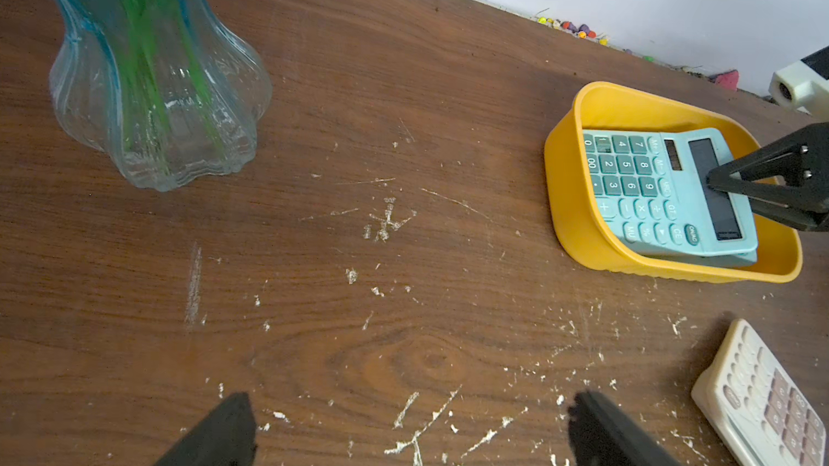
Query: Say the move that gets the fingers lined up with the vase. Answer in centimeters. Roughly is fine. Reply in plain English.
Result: 13 centimetres left and 5 centimetres up, then it's aligned.
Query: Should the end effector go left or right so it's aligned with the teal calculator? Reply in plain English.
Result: It's right for the teal calculator.
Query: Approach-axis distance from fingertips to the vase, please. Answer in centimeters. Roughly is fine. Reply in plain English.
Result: About 13 centimetres, forward only.
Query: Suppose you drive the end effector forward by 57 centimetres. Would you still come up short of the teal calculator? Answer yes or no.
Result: no
